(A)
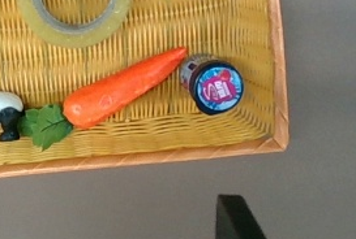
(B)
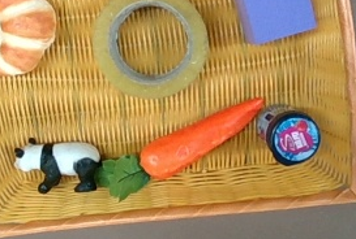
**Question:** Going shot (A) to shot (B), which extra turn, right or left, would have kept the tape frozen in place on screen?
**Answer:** right

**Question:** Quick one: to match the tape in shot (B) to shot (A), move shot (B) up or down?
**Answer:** up

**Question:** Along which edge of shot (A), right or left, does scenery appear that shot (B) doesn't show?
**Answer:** right

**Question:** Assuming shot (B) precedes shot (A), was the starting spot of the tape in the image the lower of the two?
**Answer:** yes

